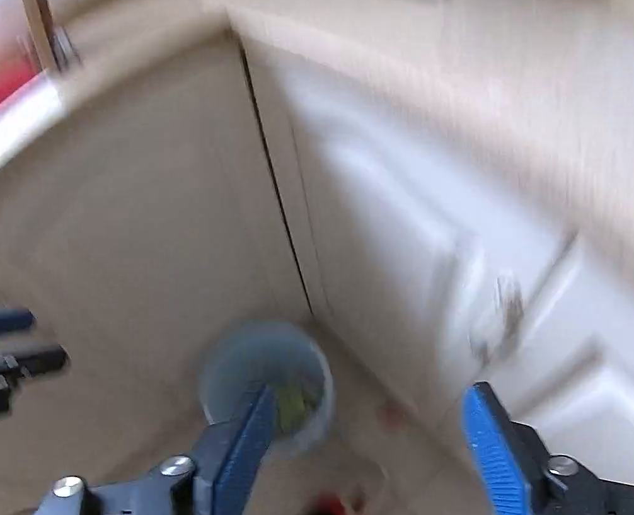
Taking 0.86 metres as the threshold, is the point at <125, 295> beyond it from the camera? no
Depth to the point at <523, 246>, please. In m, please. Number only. 0.263
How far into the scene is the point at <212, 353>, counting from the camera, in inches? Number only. 31.8
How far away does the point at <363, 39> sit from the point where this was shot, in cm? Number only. 34.4
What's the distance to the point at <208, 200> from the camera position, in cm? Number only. 55.6
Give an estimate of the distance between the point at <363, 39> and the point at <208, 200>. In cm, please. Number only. 32.0
